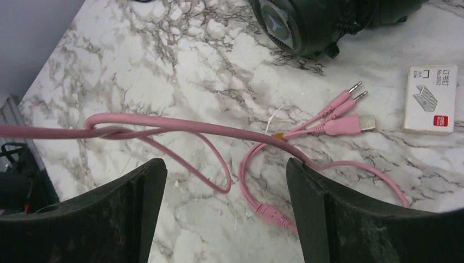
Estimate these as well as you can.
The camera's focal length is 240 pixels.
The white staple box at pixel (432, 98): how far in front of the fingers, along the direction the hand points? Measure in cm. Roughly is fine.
6 centimetres ahead.
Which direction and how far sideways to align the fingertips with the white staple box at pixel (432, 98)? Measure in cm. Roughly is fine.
Something like 16 centimetres to the right.
